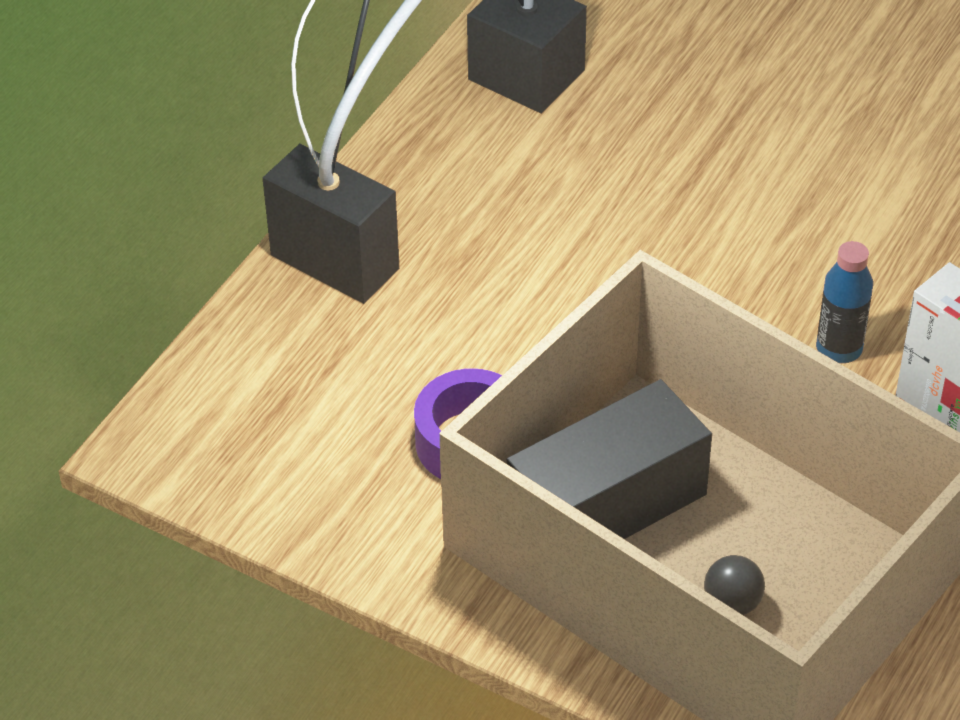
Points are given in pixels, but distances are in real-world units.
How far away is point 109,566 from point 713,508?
1.034 meters

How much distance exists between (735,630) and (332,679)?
3.332 ft

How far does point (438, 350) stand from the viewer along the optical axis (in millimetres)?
2501

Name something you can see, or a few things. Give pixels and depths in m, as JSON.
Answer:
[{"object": "ball", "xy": [736, 583], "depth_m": 2.233}, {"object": "bottle", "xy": [845, 305], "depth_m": 2.418}]

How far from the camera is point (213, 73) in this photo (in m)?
3.730

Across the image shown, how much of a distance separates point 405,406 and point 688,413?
0.307 metres

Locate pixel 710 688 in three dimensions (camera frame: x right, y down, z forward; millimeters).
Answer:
(205, 292, 2157)

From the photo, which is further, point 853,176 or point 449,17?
point 449,17

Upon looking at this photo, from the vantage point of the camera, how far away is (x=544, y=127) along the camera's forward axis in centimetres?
272.1

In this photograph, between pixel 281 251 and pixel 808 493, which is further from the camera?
pixel 281 251

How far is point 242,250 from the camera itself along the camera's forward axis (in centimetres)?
347.8

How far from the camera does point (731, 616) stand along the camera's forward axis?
2.069 meters

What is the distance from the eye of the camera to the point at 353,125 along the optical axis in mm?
3649

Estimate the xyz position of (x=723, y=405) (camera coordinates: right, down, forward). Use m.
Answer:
(0.241, 0.045, 2.402)

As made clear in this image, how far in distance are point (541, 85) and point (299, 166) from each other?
13.16 inches

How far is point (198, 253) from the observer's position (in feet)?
11.402

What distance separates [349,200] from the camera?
8.131ft

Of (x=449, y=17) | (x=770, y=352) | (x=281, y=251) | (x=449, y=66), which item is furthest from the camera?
(x=449, y=17)
